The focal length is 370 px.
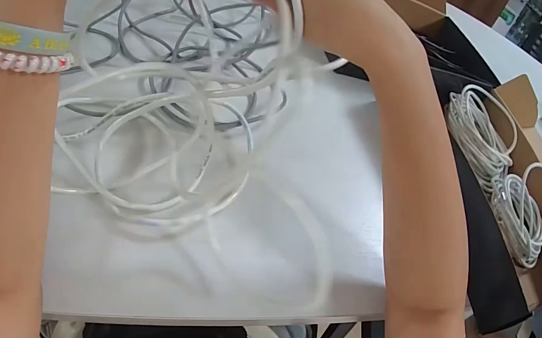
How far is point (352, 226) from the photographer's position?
36.0 centimetres

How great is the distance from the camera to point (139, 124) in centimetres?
35.3

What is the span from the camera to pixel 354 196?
385 mm

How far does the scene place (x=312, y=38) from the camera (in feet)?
0.74

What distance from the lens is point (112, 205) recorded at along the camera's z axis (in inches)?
11.14

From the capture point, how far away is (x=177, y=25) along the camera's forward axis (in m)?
0.48
